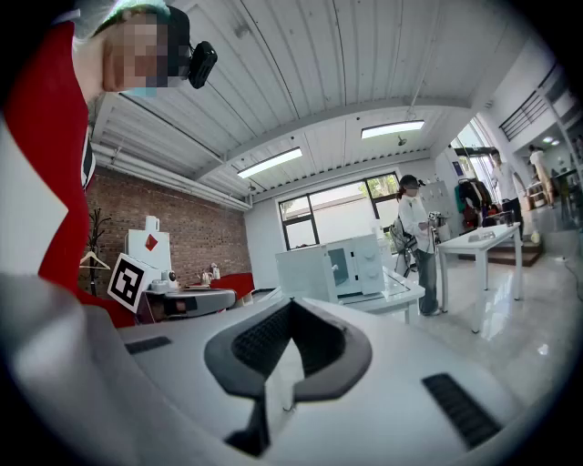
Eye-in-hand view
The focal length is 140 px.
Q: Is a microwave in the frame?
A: Yep.
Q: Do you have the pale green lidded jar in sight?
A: Nope.
